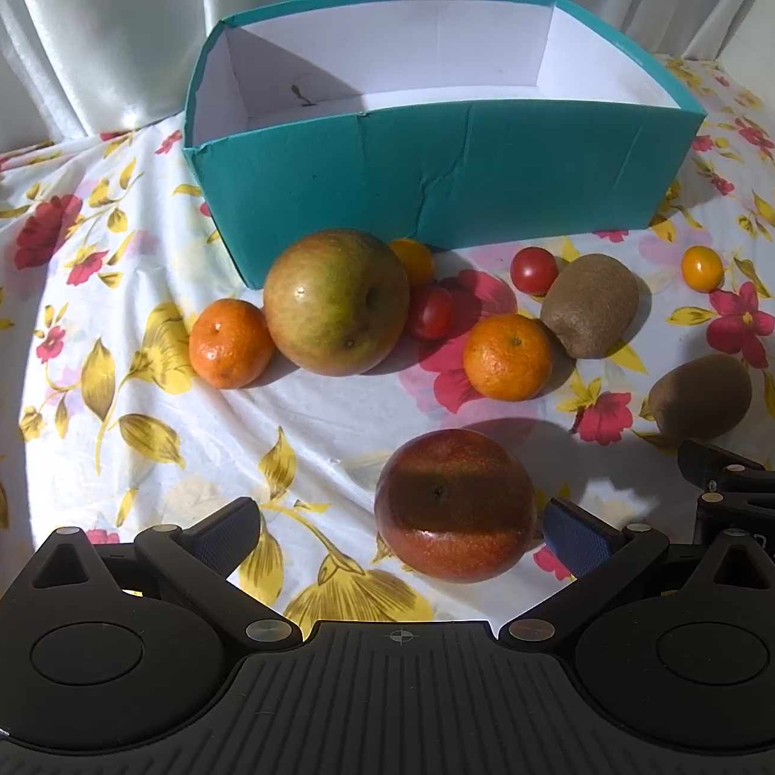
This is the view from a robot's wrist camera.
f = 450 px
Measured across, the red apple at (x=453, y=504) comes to 0.064 m.
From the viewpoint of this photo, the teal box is 0.205 m away.
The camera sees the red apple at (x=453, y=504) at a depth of 0.161 m.
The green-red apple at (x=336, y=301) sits 0.183 m from the camera.
